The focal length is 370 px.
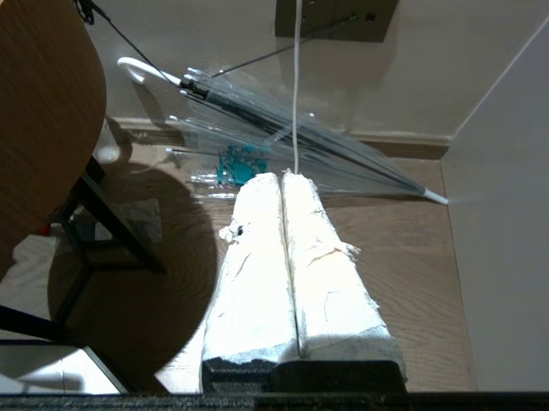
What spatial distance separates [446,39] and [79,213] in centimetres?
76.3

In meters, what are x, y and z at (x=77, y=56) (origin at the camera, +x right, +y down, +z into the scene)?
(-0.182, -0.137, 0.322)

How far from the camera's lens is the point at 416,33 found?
59.8 centimetres

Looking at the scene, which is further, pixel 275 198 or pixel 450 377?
pixel 450 377

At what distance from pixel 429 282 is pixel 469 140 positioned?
29.9 cm

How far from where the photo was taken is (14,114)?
25.2 cm

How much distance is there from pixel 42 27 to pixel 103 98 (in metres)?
0.119

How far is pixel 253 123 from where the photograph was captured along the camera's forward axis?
0.709 m

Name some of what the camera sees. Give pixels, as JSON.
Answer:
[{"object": "clear folded umbrella", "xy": [280, 130]}]

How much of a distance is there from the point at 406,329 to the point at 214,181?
19.20 inches

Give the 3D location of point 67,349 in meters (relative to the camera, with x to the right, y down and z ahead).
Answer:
(-0.262, 0.182, 0.439)

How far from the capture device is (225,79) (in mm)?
672

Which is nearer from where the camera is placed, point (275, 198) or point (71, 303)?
point (275, 198)

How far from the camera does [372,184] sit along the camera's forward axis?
0.802 metres

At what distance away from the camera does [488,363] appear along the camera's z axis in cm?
66.6

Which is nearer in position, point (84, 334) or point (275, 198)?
point (275, 198)

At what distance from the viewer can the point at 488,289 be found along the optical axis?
2.212ft

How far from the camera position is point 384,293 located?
2.492ft
